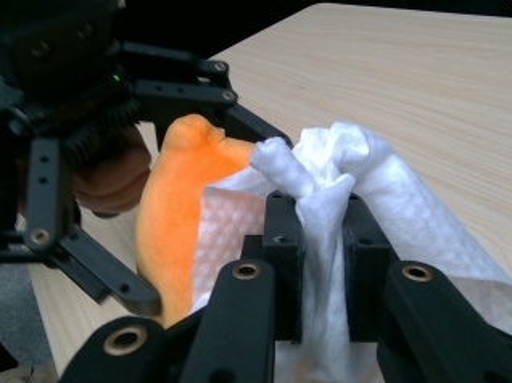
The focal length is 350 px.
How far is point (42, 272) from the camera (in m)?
0.295
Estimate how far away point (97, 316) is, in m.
0.250
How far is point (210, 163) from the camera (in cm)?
13.2
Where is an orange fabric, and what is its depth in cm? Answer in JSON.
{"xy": [202, 156], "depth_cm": 13.3}
